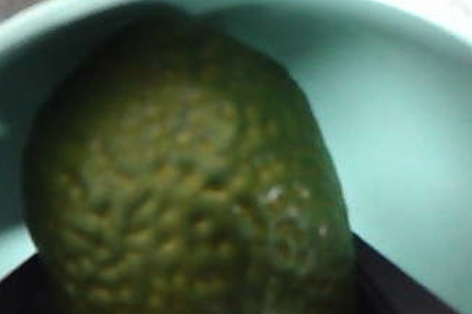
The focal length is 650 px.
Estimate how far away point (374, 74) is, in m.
0.129
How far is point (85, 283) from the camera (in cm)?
8.3
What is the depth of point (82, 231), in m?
0.083
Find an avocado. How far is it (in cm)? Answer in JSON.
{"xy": [186, 213], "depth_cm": 8.1}
